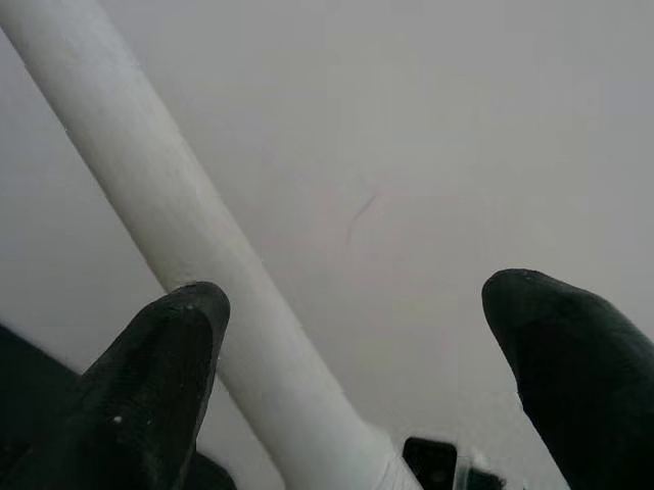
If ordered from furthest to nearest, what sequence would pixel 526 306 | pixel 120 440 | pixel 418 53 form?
pixel 418 53
pixel 526 306
pixel 120 440

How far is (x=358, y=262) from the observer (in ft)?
1.399

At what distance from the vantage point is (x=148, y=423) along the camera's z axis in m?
0.061

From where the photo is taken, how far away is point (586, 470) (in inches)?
2.62

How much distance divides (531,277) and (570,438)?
0.105ft

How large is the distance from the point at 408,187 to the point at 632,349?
1.151 feet

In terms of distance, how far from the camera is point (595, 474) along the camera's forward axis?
0.065 meters

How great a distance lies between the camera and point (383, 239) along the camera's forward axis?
421 millimetres

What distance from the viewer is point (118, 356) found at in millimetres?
67

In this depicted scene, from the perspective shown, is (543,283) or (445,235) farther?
(445,235)

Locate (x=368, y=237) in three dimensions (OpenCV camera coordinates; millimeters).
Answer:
(39, -7, 422)

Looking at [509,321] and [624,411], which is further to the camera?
[509,321]

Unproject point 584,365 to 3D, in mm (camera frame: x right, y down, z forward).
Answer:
(41, 20, 68)

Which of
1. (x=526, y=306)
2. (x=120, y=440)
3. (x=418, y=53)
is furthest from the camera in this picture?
(x=418, y=53)

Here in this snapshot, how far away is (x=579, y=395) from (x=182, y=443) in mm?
65

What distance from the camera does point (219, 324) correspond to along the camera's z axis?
0.092m

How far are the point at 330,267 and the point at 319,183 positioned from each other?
0.086 m

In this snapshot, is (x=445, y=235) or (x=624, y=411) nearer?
(x=624, y=411)

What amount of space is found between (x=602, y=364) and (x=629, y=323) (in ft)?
0.040

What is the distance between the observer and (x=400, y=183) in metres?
0.408

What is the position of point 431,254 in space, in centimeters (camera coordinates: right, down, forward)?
(10.1, 1.1, 41.8)

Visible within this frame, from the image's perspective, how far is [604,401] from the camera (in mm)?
64
